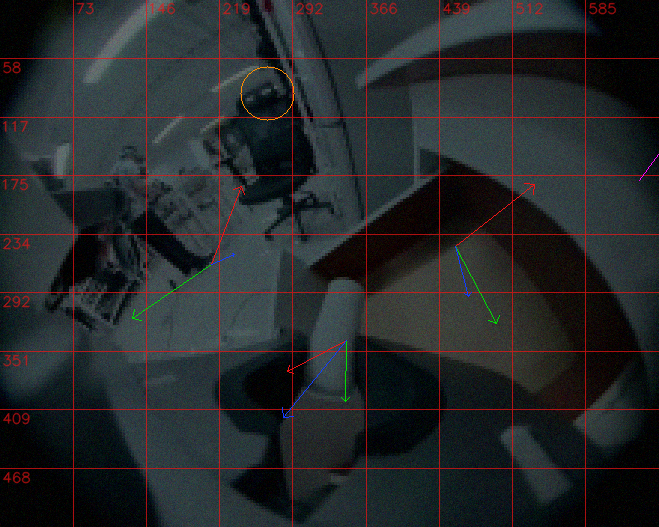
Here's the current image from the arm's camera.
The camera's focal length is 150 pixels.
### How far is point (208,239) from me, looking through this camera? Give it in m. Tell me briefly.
Measured from the camera, point (208,239) is 1.82 metres away.

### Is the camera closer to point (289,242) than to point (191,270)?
Yes

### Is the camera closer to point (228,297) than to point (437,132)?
No

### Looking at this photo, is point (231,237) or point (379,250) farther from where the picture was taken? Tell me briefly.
Of point (231,237) and point (379,250), the more remote from the camera is point (231,237).

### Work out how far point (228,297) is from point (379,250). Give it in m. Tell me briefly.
Taking depth into account, point (228,297) and point (379,250) are 1.19 metres apart.

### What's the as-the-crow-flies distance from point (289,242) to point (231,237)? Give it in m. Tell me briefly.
The distance separating point (289,242) and point (231,237) is roughly 0.93 metres.

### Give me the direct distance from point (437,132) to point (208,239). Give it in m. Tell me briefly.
Measured in 3D, the distance from point (437,132) to point (208,239) is 2.50 metres.

